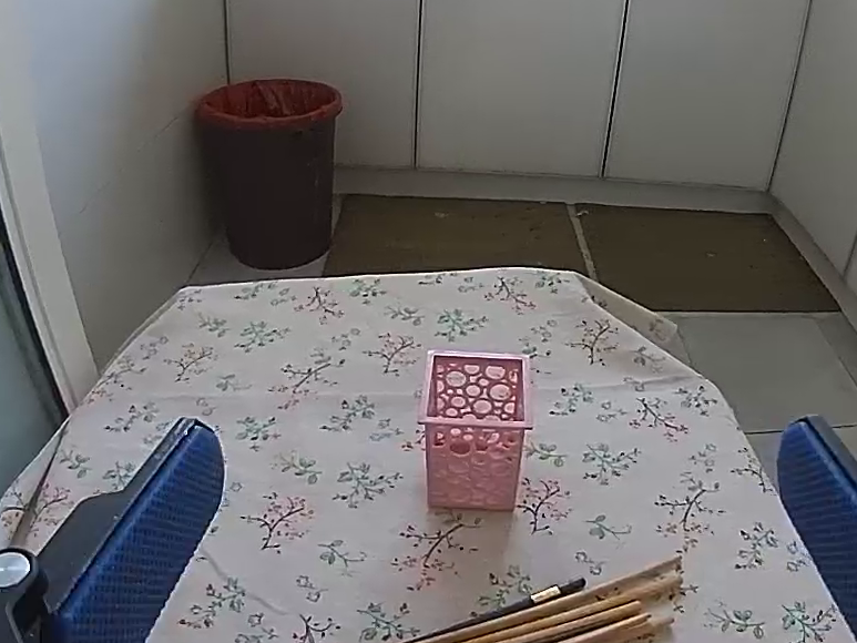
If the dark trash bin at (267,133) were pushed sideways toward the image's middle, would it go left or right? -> right
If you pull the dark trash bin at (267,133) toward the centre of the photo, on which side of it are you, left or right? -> right
